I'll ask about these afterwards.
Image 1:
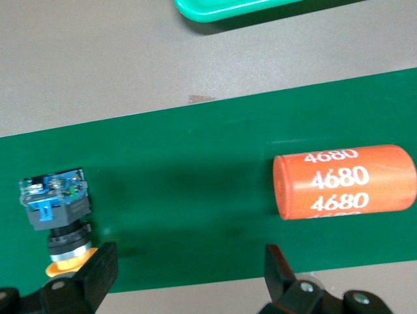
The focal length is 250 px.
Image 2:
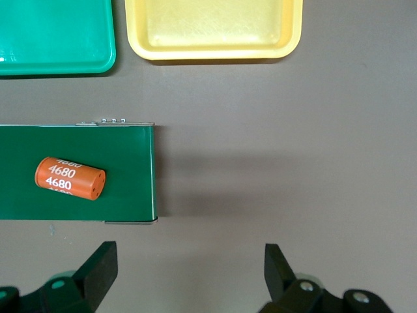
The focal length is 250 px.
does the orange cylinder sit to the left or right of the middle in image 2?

Left

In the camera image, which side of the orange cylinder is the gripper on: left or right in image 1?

Left

